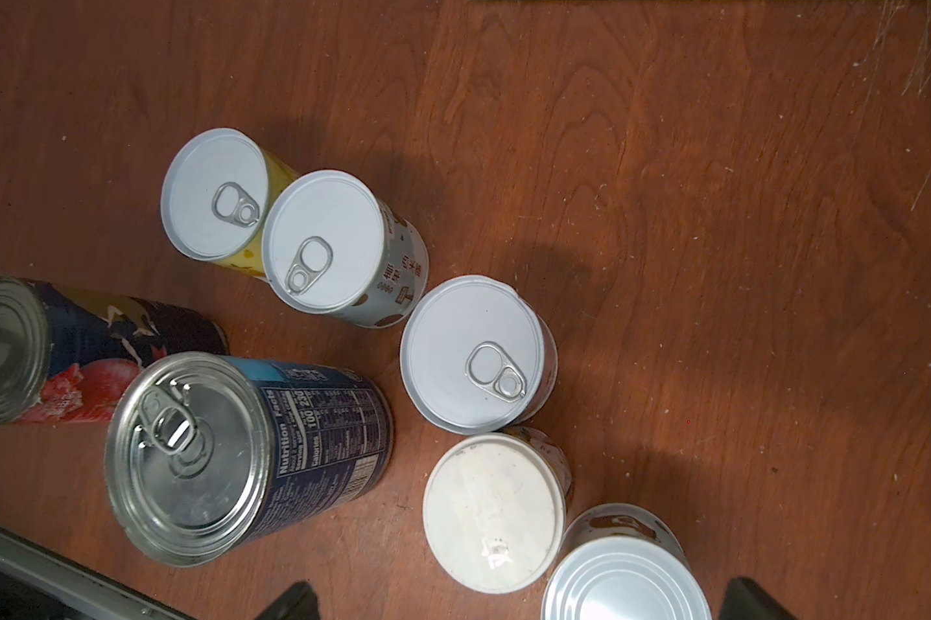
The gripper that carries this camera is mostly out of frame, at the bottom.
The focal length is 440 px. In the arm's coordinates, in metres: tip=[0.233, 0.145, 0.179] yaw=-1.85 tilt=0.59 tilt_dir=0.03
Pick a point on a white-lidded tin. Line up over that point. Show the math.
White-lidded tin: pixel (625, 609)
Where the gripper would land: (559, 499)
Gap right in the image ~ 0.028 m
Gap up in the image ~ -0.046 m
Image right, in the arm's axes = (cos(yaw), sin(yaw)) = (cos(-1.85), sin(-1.85)) = (-0.276, -0.961)
Image up, in the arm's axes = (-sin(yaw), cos(yaw)) = (0.961, -0.276)
Move = gap right * image right + gap up * image up = 0.028 * (-0.276, -0.961) + (-0.046) * (0.961, -0.276) = (-0.052, -0.014) m
Goal = tip + move = (0.233, 0.145) + (-0.052, -0.014) = (0.181, 0.131) m
Distance to move = sqrt((-0.052)**2 + (-0.014)**2) = 0.054 m
Lined up before moving (within 0.02 m)? 0.054 >= 0.02, so no
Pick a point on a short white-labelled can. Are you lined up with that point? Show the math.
Short white-labelled can: pixel (344, 253)
Where the gripper would land: (559, 499)
Gap right in the image ~ -0.117 m
Gap up in the image ~ 0.115 m
Image right, in the arm's axes = (cos(yaw), sin(yaw)) = (cos(-1.85), sin(-1.85)) = (-0.276, -0.961)
Image up, in the arm's axes = (-sin(yaw), cos(yaw)) = (0.961, -0.276)
Move = gap right * image right + gap up * image up = -0.117 * (-0.276, -0.961) + 0.115 * (0.961, -0.276) = (0.143, 0.081) m
Goal = tip + move = (0.233, 0.145) + (0.143, 0.081) = (0.376, 0.226) m
Distance to move = sqrt(0.143**2 + 0.081**2) = 0.164 m
Lined up (within 0.02 m)? 0.164 >= 0.02, so no
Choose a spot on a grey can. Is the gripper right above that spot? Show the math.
Grey can: pixel (240, 444)
Where the gripper would land: (559, 499)
Gap right in the image ~ -0.133 m
Gap up in the image ~ 0.023 m
Image right, in the arm's axes = (cos(yaw), sin(yaw)) = (cos(-1.85), sin(-1.85)) = (-0.276, -0.961)
Image up, in the arm's axes = (-sin(yaw), cos(yaw)) = (0.961, -0.276)
Move = gap right * image right + gap up * image up = -0.133 * (-0.276, -0.961) + 0.023 * (0.961, -0.276) = (0.059, 0.121) m
Goal = tip + move = (0.233, 0.145) + (0.059, 0.121) = (0.292, 0.266) m
Distance to move = sqrt(0.059**2 + 0.121**2) = 0.135 m
Lined up (within 0.02 m)? 0.135 >= 0.02, so no
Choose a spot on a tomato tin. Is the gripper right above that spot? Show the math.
Tomato tin: pixel (46, 350)
Where the gripper would land: (559, 499)
Gap right in the image ~ -0.251 m
Gap up in the image ~ 0.064 m
Image right, in the arm's axes = (cos(yaw), sin(yaw)) = (cos(-1.85), sin(-1.85)) = (-0.276, -0.961)
Image up, in the arm's axes = (-sin(yaw), cos(yaw)) = (0.961, -0.276)
Move = gap right * image right + gap up * image up = -0.251 * (-0.276, -0.961) + 0.064 * (0.961, -0.276) = (0.131, 0.224) m
Goal = tip + move = (0.233, 0.145) + (0.131, 0.224) = (0.364, 0.369) m
Distance to move = sqrt(0.131**2 + 0.224**2) = 0.259 m
Lined up (within 0.02 m)? 0.259 >= 0.02, so no
